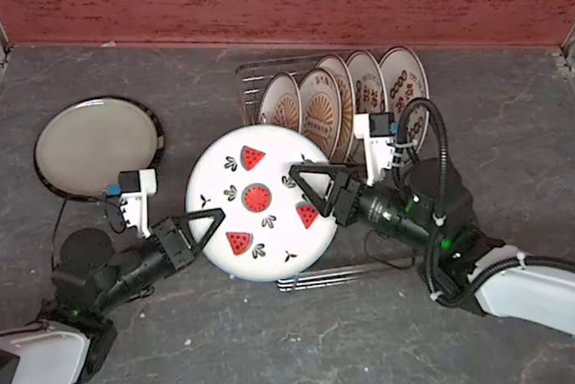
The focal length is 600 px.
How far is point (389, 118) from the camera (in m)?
0.751
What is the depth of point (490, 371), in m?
0.843
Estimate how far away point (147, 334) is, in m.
0.872
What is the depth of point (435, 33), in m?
1.263
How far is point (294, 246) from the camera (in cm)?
80.2
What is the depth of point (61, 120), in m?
1.091
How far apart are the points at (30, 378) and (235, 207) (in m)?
0.339
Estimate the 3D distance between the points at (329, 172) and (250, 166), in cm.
13.1
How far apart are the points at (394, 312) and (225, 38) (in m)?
0.654
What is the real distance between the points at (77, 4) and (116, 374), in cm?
70.4
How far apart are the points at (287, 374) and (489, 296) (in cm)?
34.0
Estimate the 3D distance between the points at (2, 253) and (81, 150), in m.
0.204
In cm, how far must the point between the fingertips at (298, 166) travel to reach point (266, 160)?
4.6
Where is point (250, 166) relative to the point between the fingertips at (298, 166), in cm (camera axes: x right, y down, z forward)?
-6.4, 0.2, 1.5
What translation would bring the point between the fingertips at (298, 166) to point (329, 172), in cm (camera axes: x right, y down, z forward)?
3.5, 0.1, -7.1
